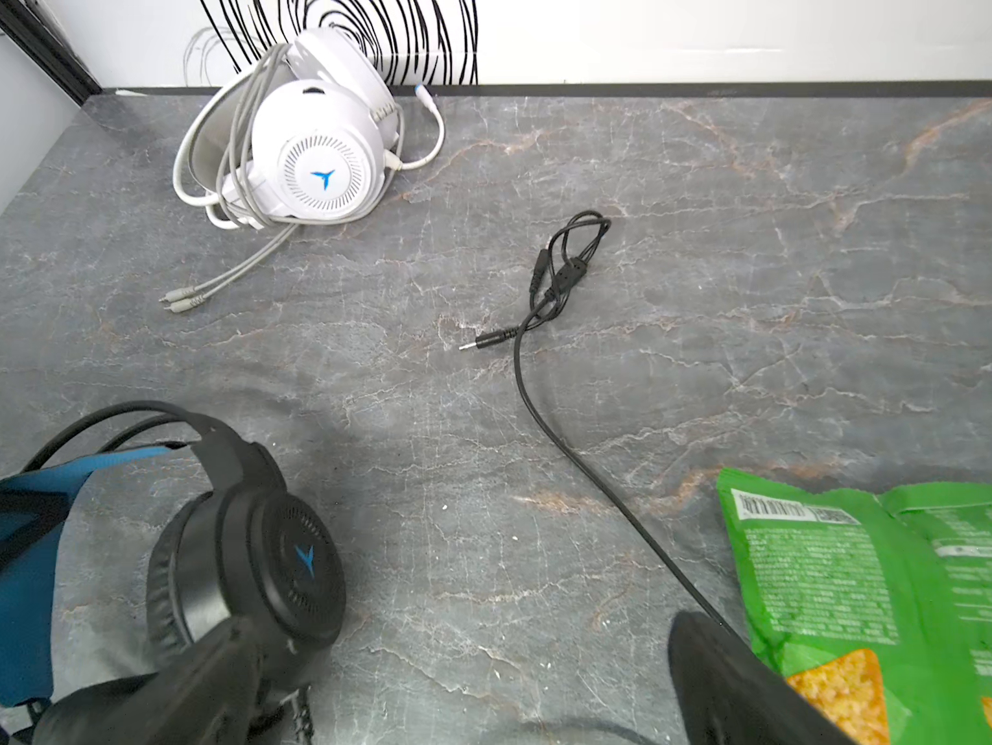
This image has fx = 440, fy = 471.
Q1. If the white headset @ <288, 155> were moved to the opposite side of the gripper, would it then be to the right of the gripper from the camera's view?
A1. yes

Q2. Does the green snack bag @ <906, 614> appear somewhere other than right of the photo's centre?
A2. no

